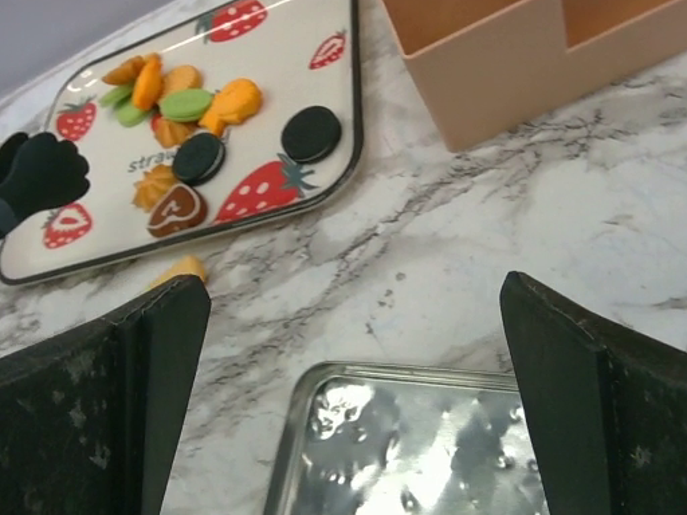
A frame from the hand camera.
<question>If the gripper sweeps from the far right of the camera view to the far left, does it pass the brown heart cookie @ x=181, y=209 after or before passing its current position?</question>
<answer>after</answer>
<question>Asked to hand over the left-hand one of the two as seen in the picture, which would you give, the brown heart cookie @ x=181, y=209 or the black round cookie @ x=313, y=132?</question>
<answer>the brown heart cookie</answer>
